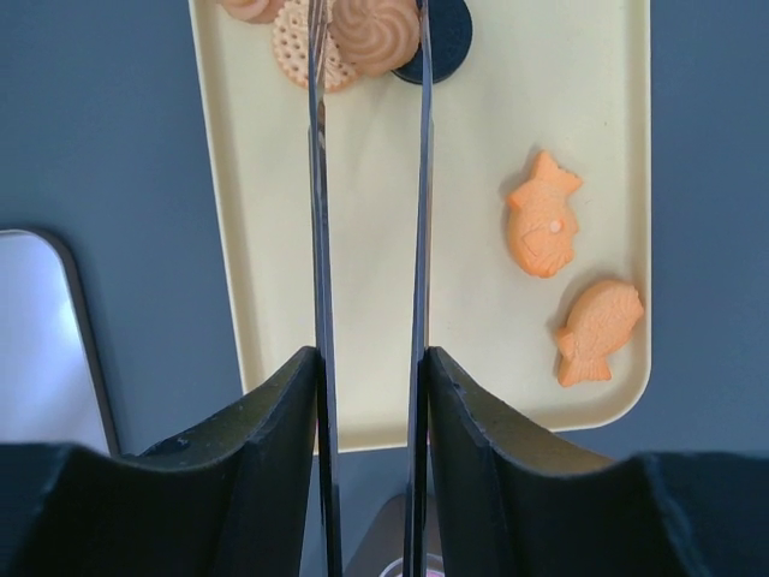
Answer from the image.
If someone pokes the right side of the lattice round at x=292, y=54 from the camera's perspective, does it slide closer or farther with respect to the black disc at x=447, y=36? Farther
If the black disc at x=447, y=36 and the lattice round at x=292, y=54 got mixed up and traded places, where would the black disc at x=447, y=36 sit relative to the lattice round at x=292, y=54 afterward, left or right? Left
